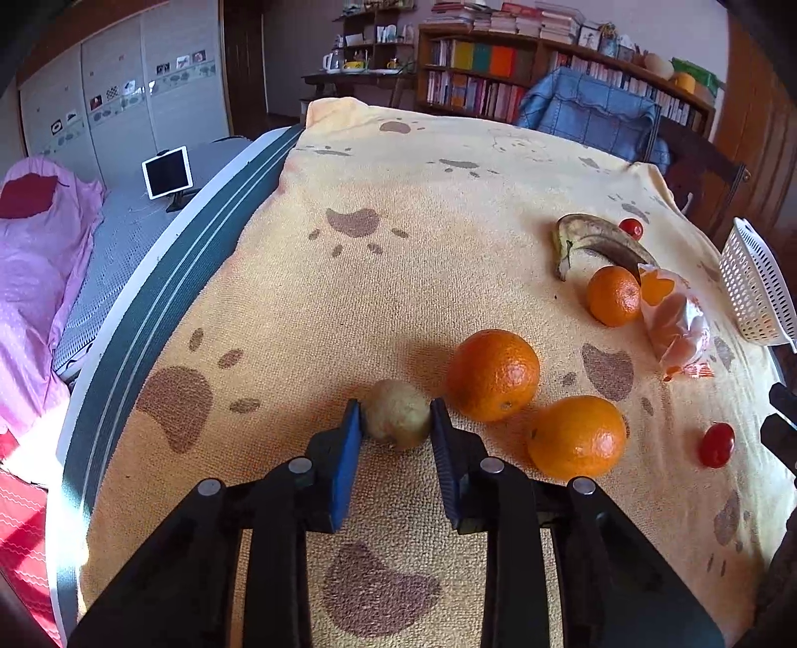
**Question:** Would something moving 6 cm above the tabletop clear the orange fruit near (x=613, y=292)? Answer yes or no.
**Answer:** yes

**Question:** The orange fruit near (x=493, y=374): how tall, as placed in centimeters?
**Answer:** 3.4 cm

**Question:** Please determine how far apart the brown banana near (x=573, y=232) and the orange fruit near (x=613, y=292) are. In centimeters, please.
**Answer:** 7.7 cm

